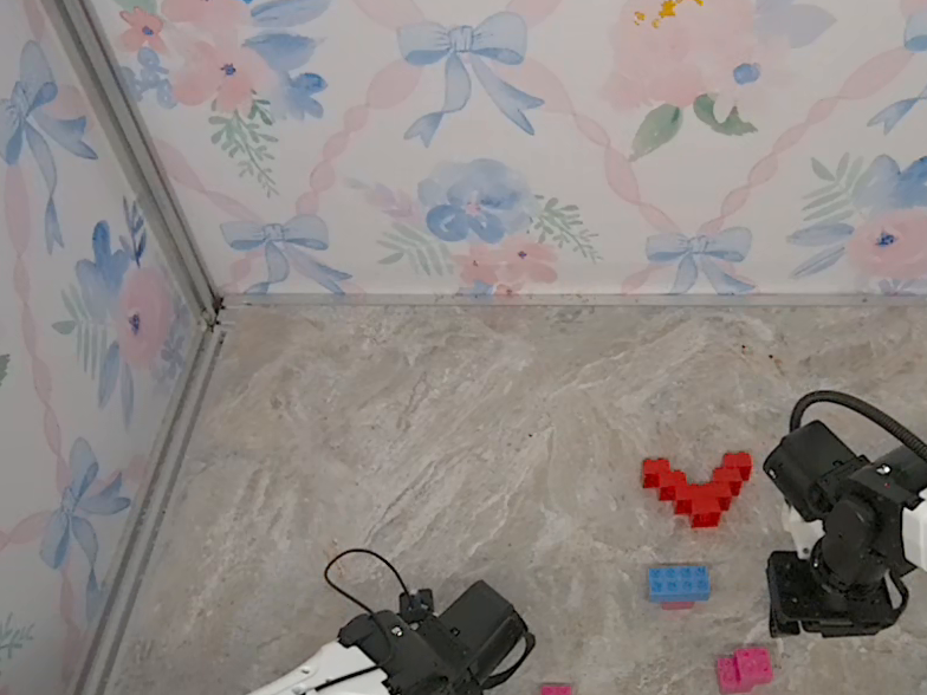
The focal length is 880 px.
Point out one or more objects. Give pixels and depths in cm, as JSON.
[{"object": "red 2x4 lego brick", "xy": [692, 497], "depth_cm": 100.9}]
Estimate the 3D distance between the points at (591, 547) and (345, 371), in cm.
41.4
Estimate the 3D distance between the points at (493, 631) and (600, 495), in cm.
35.8
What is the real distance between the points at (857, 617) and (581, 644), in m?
0.296
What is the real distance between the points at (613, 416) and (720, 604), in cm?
27.7
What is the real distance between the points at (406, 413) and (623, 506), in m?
0.302
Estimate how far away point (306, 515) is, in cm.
102.1
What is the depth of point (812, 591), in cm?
75.5
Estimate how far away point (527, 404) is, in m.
1.124
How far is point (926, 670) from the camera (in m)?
0.906
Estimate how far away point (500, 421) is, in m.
1.102
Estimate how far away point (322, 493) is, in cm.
103.9
